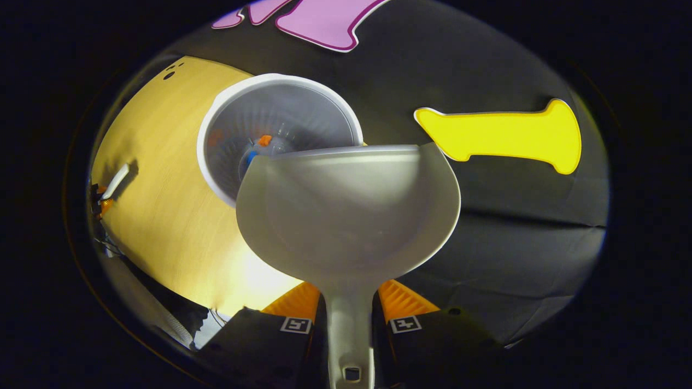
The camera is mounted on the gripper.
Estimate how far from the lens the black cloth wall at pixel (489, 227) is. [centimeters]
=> It's 38.9 centimeters away.
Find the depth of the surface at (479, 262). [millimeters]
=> It's roughly 388 millimeters from the lens.
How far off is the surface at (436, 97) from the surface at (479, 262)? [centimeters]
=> Around 53.1 centimeters.
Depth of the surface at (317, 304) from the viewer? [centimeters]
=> Looks like 8.8 centimeters.
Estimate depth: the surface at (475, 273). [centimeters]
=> The camera is 38.7 centimeters from the surface at (475, 273).
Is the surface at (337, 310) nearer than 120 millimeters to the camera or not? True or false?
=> True.
